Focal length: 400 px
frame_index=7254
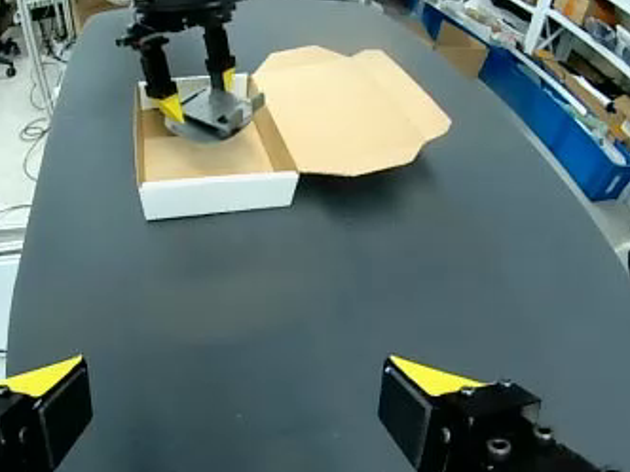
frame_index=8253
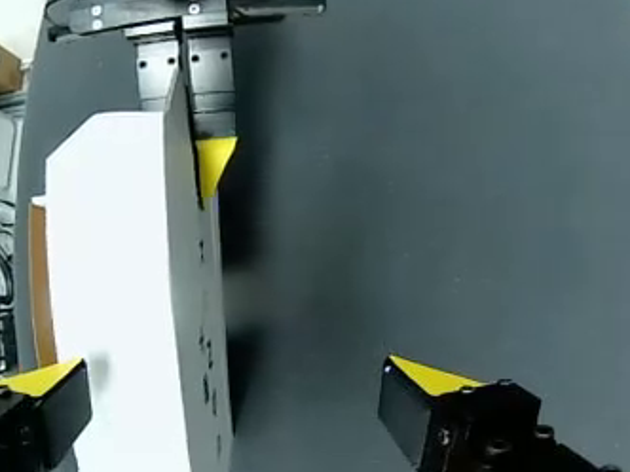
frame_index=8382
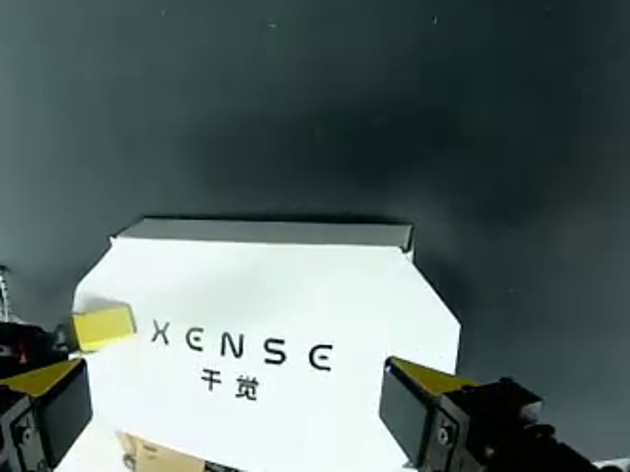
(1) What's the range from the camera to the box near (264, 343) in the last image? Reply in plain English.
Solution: The box near (264, 343) in the last image appears at a camera distance of 215 millimeters.
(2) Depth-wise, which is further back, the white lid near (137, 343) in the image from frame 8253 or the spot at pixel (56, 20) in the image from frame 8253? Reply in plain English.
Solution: Seen from the camera, of the white lid near (137, 343) in the image from frame 8253 and the spot at pixel (56, 20) in the image from frame 8253 the further one is the spot at pixel (56, 20) in the image from frame 8253.
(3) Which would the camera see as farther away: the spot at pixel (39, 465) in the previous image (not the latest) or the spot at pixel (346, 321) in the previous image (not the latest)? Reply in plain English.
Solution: In terms of distance to the camera, between the spot at pixel (39, 465) in the previous image (not the latest) and the spot at pixel (346, 321) in the previous image (not the latest) the larger belongs to the spot at pixel (346, 321) in the previous image (not the latest).
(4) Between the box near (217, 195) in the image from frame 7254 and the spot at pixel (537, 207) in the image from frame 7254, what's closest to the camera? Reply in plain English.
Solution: For the box near (217, 195) in the image from frame 7254 versus the spot at pixel (537, 207) in the image from frame 7254, closer to the camera is the box near (217, 195) in the image from frame 7254.
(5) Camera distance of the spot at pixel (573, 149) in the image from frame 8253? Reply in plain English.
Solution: From the lens, the spot at pixel (573, 149) in the image from frame 8253 is about 308 millimeters away.
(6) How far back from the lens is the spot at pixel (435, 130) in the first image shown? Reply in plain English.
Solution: The spot at pixel (435, 130) in the first image shown lies at roughly 394 millimeters from the camera.
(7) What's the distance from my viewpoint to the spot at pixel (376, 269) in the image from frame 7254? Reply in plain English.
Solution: The spot at pixel (376, 269) in the image from frame 7254 appears at a camera distance of 352 millimeters.
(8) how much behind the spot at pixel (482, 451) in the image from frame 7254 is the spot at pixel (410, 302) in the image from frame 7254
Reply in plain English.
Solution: The difference in camera distance, the spot at pixel (410, 302) in the image from frame 7254 minus the spot at pixel (482, 451) in the image from frame 7254, is 270 millimeters.
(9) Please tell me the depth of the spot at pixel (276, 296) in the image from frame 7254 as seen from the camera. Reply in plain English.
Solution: The camera sees the spot at pixel (276, 296) in the image from frame 7254 at a depth of 316 millimeters.
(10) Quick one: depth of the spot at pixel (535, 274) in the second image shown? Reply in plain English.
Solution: The range from the camera to the spot at pixel (535, 274) in the second image shown is 301 millimeters.
